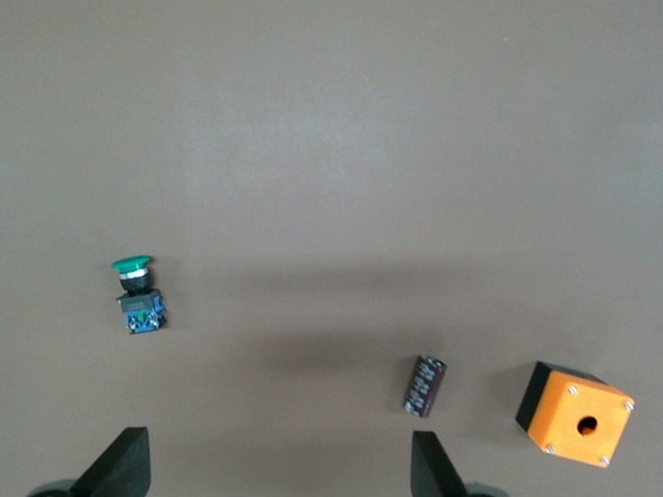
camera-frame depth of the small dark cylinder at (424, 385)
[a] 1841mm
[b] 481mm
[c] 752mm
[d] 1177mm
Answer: [b] 481mm
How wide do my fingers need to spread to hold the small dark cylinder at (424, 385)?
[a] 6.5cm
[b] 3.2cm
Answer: [b] 3.2cm
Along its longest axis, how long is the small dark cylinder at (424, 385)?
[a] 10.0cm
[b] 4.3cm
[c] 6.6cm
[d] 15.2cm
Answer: [c] 6.6cm
